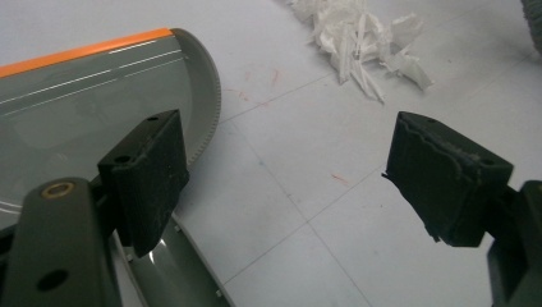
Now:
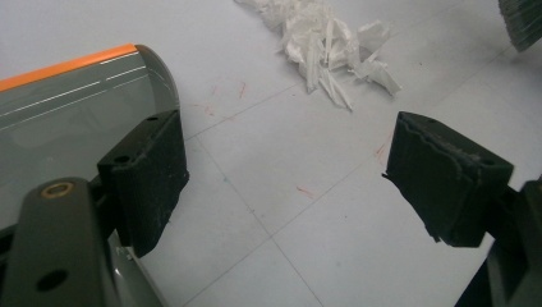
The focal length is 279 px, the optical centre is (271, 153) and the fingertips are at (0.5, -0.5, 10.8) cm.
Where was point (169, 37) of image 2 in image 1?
[203, 24]
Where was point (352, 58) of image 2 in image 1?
[384, 51]
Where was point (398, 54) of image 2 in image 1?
[430, 49]
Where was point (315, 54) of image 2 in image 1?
[348, 45]
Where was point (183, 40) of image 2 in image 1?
[217, 27]
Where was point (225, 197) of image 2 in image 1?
[261, 180]
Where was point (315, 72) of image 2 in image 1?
[347, 63]
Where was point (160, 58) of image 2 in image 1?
[199, 41]
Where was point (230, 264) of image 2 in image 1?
[268, 246]
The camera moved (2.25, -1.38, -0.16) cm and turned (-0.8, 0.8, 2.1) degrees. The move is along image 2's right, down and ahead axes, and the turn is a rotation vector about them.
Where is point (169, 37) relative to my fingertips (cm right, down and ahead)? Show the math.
Same point in image 1: (203, 24)
Lens distortion: small
Corrected for the turn = (203, 24) rotated by (0.8, -0.8, -2.1) degrees = (194, 21)
Parallax in x = 194 - 169 = 25 px
Pixels from centre = 194 - 271 = -77 px
Depth = (focal length * move right - pixels from centre * move ahead) / parallax = (279 * 2.25 - (-77) * (-0.16)) / 25 = (627.75 - 12.32) / 25 = 615.43 / 25 = 24.6 cm
Right of the camera = (x - centre x) * depth / focal length = (169 - 271) * 24.6 / 279 = -9.0 cm
Down from the camera = (y - centre y) * depth / focal length = (37 - 153) * 24.6 / 279 = -10.2 cm
Offset = (right, down, depth) - fingertips = (-9.0, -10.2, 24.6) - (0.5, -0.5, 10.8) = (-9.5, -9.7, 13.8) cm
Would closing now pinch that exact spot? no
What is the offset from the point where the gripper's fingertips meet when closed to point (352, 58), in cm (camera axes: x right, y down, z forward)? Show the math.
Same point in image 1: (384, 51)
Lens distortion: small
Corrected for the turn = (384, 51) rotated by (0.8, -0.8, -2.1) degrees = (376, 43)
Parallax in x = 376 - 352 = 24 px
Pixels from centre = 376 - 271 = 105 px
Depth = (focal length * move right - pixels from centre * move ahead) / parallax = (279 * 2.25 - 105 * (-0.16)) / 24 = (627.75 - (-16.8)) / 24 = 644.55 / 24 = 26.9 cm
Right of the camera: about 7.9 cm
Down from the camera: about -9.3 cm
Offset = (right, down, depth) - fingertips = (7.9, -9.3, 26.9) - (0.5, -0.5, 10.8) = (7.4, -8.8, 16.1) cm
Would closing now pinch that exact spot? no
